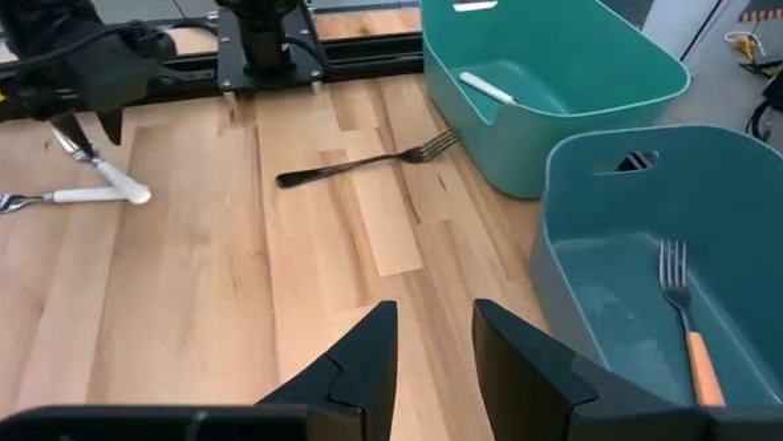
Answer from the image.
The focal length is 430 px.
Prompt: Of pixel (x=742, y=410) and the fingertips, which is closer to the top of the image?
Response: The fingertips are closer to the top edge than pixel (x=742, y=410).

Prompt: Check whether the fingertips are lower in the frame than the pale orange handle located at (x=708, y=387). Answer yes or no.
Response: No.

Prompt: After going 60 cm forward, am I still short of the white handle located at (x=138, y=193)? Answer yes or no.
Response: no

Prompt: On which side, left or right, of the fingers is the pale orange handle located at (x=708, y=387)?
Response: right

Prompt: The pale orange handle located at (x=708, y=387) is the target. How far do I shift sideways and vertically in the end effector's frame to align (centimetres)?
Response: You'd move 22.2 cm right and 16.0 cm down.

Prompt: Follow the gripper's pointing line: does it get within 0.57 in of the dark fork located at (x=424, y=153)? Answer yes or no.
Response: no

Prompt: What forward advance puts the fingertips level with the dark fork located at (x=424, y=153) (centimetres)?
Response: 38.5 cm.

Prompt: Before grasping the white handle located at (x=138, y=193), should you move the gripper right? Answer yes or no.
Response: no

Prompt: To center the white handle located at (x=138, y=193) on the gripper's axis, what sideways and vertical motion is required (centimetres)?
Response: The gripper should go 26.7 cm left and 4.8 cm down.

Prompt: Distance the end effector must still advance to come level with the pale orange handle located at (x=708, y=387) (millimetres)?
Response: 167 mm in the pointing direction.

